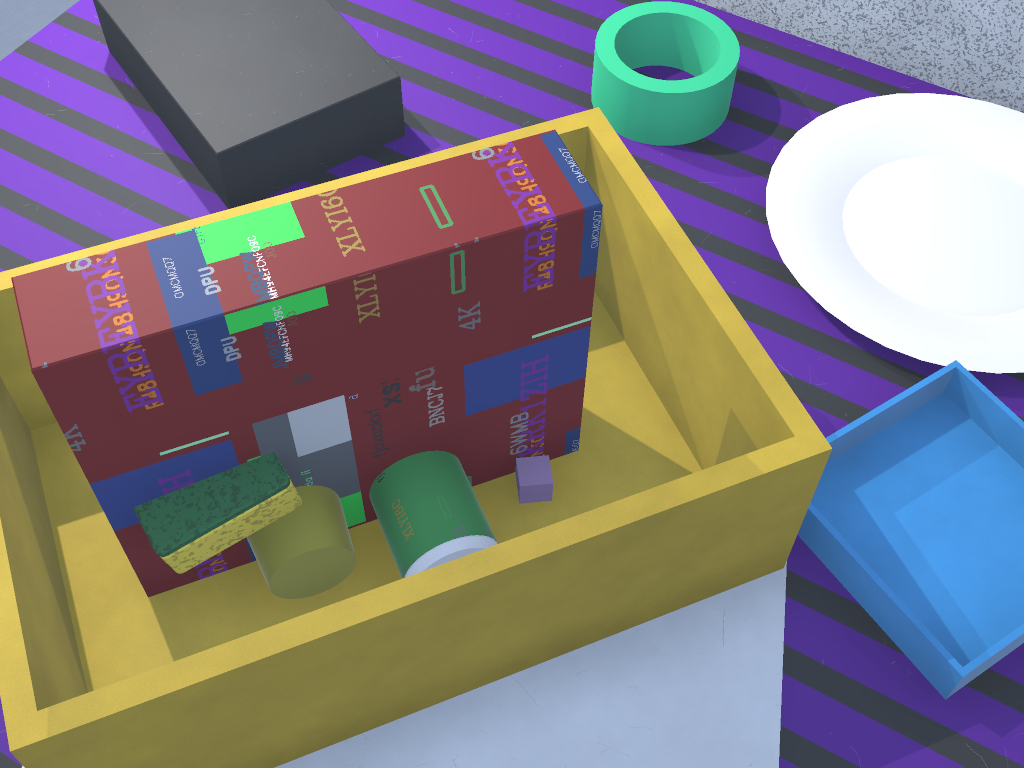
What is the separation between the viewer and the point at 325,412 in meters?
0.581

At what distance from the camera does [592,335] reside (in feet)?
2.485

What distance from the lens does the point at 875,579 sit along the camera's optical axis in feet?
2.067

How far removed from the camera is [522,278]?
22.08 inches

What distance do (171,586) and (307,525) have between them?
9.5 cm

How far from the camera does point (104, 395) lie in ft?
1.678

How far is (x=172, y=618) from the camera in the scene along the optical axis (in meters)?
0.640

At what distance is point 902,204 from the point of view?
2.720 ft

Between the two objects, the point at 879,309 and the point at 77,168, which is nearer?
the point at 879,309

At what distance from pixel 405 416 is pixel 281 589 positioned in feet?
0.363

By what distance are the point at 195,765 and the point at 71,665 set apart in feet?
0.292

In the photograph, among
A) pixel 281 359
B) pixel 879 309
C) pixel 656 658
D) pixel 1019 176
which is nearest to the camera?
pixel 281 359

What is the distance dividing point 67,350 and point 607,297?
0.364m

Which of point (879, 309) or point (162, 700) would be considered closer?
point (162, 700)

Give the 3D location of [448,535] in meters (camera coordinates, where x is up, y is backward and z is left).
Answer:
(-0.077, -0.611, 0.032)

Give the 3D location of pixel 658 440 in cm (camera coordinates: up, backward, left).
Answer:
(-3.3, -71.1, -8.6)

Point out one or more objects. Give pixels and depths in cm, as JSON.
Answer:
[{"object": "cube", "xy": [534, 479], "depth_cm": 67.2}]

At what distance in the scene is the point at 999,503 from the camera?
27.11 inches
